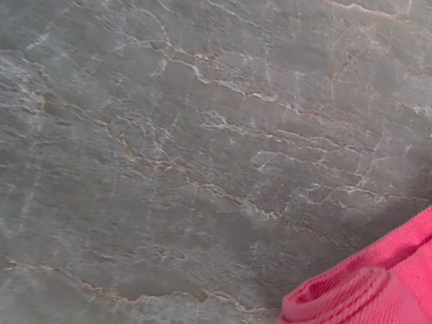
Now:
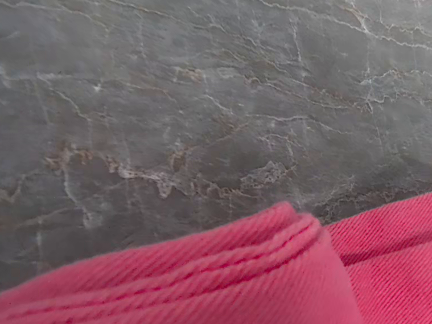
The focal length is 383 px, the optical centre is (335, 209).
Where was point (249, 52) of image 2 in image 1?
out of view
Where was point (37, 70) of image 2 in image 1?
out of view
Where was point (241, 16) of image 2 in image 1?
out of view
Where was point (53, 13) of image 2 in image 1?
out of view
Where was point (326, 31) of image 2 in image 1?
out of view
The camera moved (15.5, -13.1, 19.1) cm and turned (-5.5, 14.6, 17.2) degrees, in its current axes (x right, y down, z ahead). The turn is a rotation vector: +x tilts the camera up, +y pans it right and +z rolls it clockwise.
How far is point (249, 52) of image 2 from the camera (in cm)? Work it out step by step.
Match in image 1: out of view, so can't triangulate
Depth by eye ≈ 17.5 cm
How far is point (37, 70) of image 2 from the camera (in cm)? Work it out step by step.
Match in image 1: out of view, so can't triangulate
Depth by eye ≈ 13.3 cm
